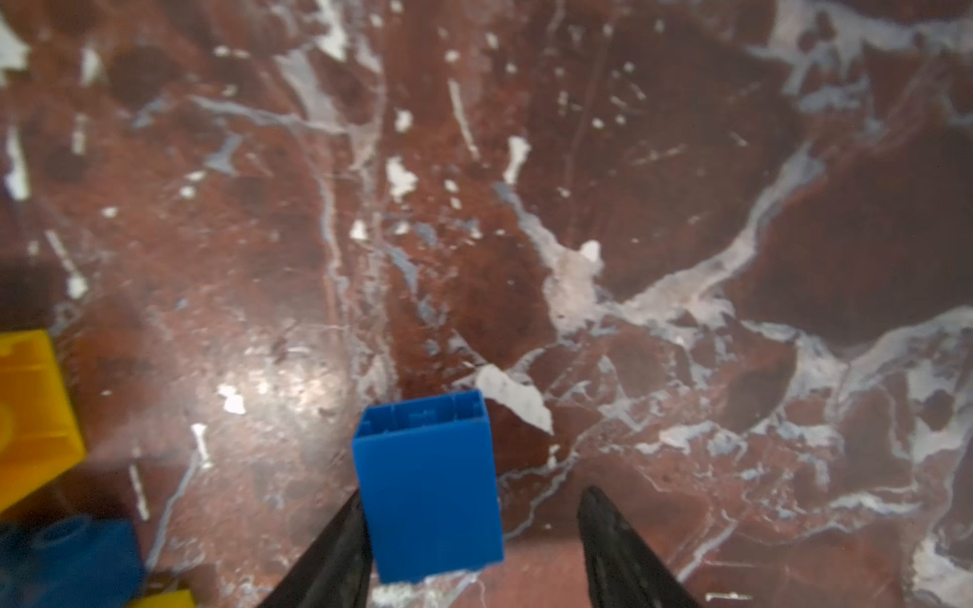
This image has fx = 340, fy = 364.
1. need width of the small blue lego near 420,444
~3 centimeters
